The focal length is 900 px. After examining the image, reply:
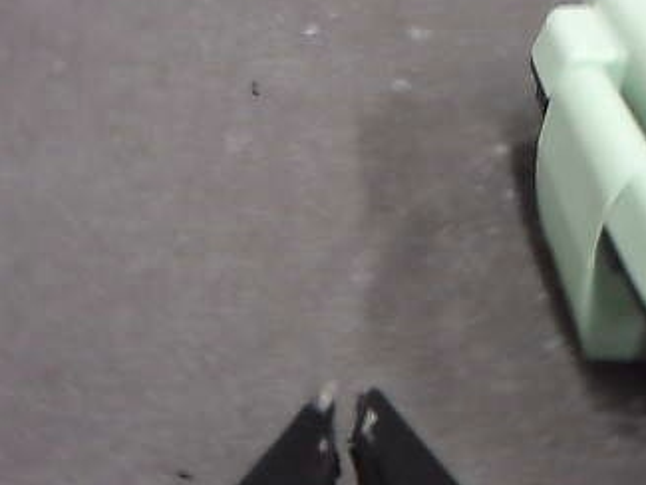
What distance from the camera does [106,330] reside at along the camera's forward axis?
30.7 centimetres

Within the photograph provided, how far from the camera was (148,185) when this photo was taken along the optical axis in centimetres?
37.9

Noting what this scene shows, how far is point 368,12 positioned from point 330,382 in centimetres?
31.5

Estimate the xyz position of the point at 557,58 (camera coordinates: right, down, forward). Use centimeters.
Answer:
(8.8, -6.9, 33.3)

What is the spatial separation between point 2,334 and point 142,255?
5.9 cm

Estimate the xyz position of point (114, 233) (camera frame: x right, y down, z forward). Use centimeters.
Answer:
(-8.0, -0.4, 35.1)

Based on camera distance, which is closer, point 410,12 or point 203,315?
point 203,315

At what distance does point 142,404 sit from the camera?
28.1 cm

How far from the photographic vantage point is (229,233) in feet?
1.161

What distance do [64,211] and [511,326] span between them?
0.180m

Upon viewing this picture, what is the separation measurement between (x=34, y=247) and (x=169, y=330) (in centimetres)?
7.1

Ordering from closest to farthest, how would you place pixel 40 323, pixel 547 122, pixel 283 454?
1. pixel 283 454
2. pixel 40 323
3. pixel 547 122

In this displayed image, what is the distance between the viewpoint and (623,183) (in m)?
0.259

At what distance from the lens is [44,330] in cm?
30.5

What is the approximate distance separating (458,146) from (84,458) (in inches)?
8.97

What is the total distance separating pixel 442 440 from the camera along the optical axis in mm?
274

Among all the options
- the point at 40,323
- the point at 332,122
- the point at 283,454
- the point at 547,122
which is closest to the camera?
the point at 283,454

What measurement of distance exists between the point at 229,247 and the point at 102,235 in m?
0.049

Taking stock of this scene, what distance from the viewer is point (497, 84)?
0.472m

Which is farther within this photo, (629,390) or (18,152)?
(18,152)

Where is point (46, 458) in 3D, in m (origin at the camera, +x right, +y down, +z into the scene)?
(-0.079, 0.061, 0.264)

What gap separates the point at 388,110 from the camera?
44.4 centimetres

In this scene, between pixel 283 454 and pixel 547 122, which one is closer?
pixel 283 454
